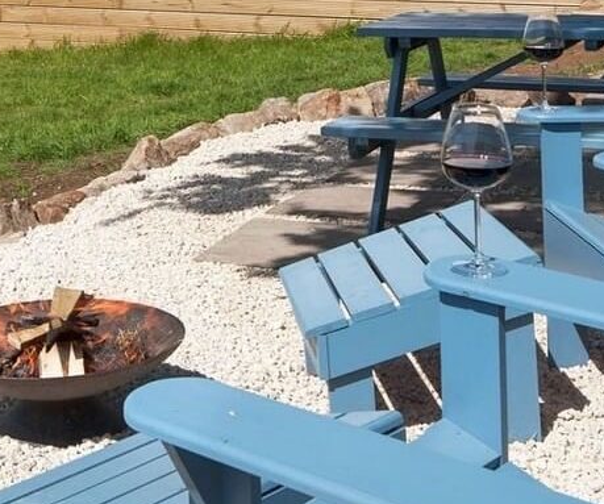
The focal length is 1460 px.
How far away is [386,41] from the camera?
6.03 meters

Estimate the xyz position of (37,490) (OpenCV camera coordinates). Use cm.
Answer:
(-46, 41, 262)

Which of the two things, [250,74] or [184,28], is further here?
[184,28]

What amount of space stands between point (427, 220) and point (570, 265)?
1.58 feet

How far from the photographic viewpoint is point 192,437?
1744 millimetres

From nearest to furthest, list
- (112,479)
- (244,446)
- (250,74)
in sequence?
(244,446) → (112,479) → (250,74)

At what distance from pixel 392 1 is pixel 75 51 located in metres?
2.80

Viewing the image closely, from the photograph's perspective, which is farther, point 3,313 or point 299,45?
point 299,45

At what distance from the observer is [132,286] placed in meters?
5.24

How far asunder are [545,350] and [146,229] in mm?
2186

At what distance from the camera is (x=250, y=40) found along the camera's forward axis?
12.3 meters

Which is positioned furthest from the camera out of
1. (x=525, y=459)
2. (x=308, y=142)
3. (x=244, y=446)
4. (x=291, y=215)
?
(x=308, y=142)

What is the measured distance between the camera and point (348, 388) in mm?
3634

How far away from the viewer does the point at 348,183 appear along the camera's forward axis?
21.7 feet

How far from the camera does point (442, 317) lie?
8.07ft

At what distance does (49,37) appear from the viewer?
13.7 meters

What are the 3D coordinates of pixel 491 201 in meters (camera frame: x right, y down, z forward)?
(0.79, -0.21, 6.03)

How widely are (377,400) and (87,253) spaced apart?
1956 mm

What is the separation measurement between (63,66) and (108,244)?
6.22m

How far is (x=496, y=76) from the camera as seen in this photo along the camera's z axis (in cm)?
730

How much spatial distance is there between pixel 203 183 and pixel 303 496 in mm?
4721

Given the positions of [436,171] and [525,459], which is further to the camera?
[436,171]

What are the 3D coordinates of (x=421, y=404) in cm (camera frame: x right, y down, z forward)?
(33, 42, 407)
